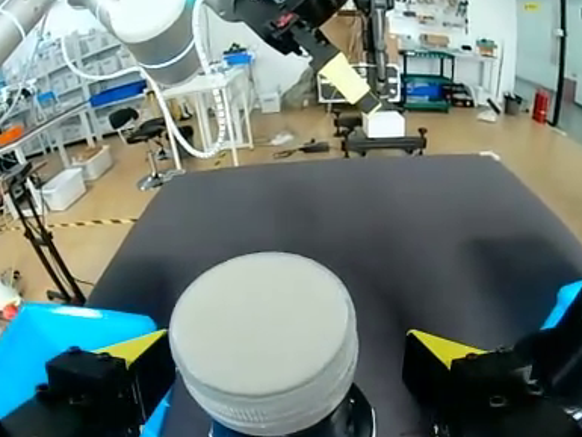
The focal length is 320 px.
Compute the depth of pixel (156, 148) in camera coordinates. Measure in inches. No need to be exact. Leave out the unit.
114

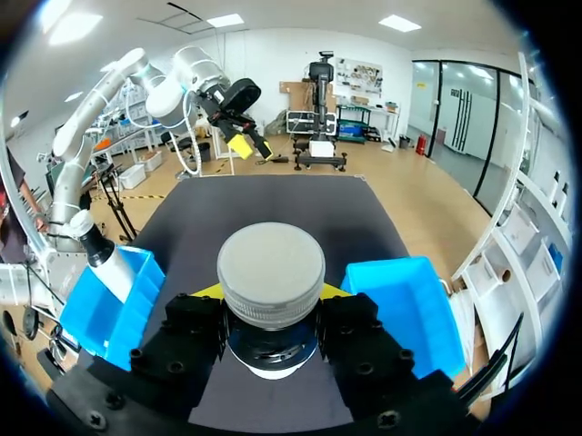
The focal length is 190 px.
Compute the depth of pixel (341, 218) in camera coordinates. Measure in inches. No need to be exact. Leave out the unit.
19

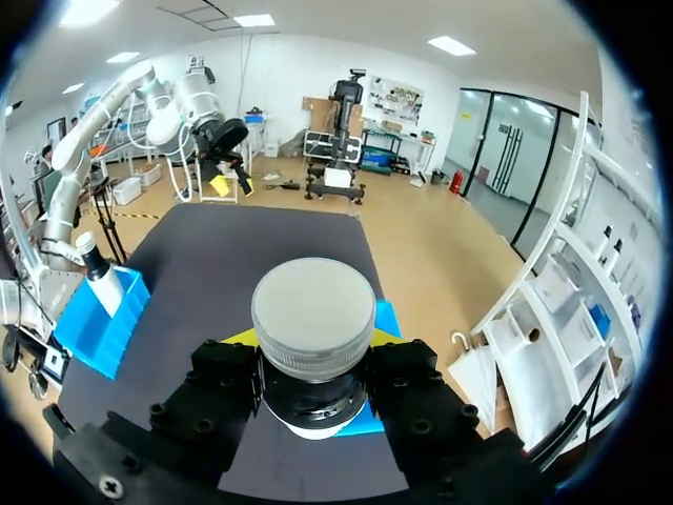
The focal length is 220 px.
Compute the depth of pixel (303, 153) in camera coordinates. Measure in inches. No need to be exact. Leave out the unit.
151

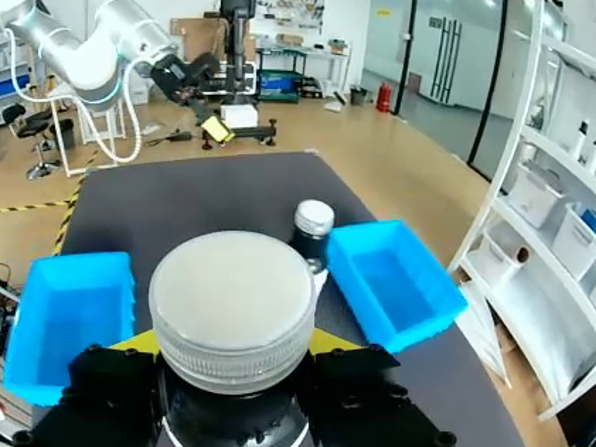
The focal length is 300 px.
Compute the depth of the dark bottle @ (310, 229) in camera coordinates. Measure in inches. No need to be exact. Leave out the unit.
13

